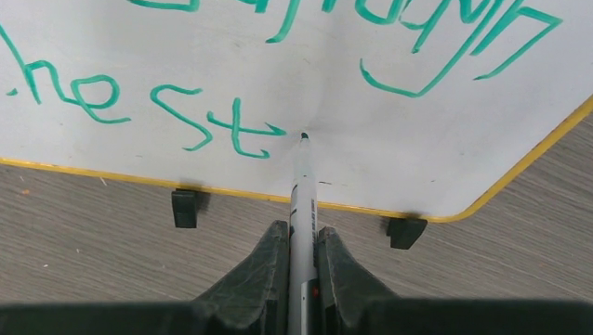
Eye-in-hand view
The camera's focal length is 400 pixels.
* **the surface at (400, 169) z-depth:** 20.9 cm
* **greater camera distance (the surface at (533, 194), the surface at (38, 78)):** The surface at (533, 194)
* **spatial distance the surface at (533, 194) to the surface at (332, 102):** 20.1 cm
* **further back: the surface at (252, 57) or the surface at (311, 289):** The surface at (252, 57)
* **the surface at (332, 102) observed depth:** 17.2 cm
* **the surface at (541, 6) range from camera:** 12.6 cm
